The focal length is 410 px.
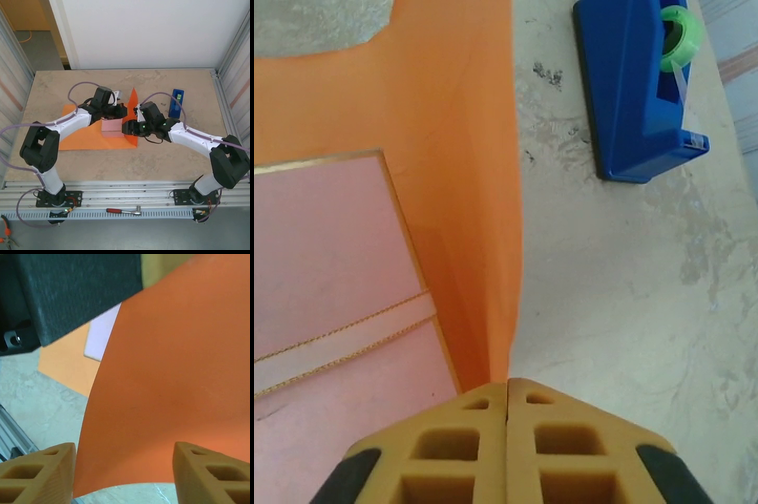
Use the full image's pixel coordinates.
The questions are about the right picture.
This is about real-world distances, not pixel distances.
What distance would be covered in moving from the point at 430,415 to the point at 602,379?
9.56 inches

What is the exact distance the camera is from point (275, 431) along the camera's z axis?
0.363 feet

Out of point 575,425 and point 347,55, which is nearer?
point 575,425

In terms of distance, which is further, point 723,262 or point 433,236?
point 723,262

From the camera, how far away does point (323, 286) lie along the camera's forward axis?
123mm

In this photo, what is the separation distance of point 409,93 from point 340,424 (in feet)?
0.56

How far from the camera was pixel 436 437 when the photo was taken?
72 mm

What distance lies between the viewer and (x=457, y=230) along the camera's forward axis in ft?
0.70

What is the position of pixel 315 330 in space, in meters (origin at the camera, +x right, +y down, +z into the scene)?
(-0.056, 0.023, 0.120)

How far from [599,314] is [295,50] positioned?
0.25 m

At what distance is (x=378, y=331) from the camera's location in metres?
0.13

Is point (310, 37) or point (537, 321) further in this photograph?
point (537, 321)

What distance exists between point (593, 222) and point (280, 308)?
241 millimetres

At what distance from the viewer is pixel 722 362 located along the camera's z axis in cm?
40.3

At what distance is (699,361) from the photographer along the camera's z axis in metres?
0.38

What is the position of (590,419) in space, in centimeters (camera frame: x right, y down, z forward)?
(1.5, 2.9, 7.2)

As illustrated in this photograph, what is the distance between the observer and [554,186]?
0.964 feet
